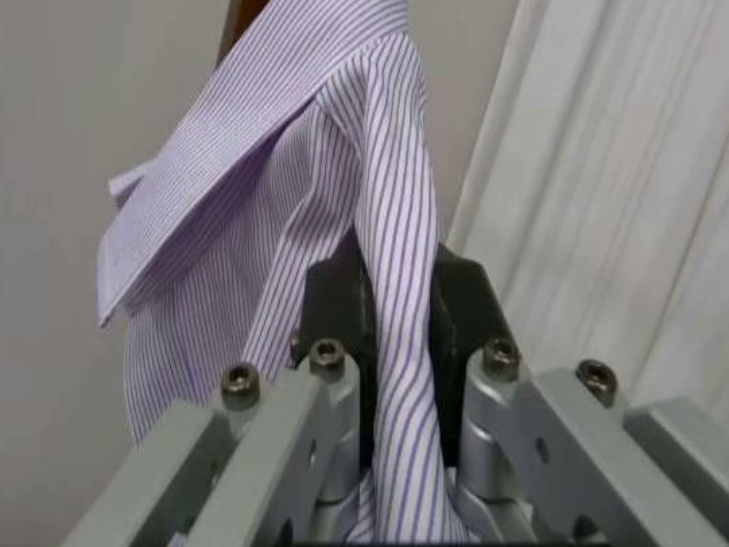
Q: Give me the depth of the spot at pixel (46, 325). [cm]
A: 46.0 centimetres
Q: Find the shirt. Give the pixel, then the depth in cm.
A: (310, 165), 14.6 centimetres
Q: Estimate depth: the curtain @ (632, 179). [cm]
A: 49.5 centimetres
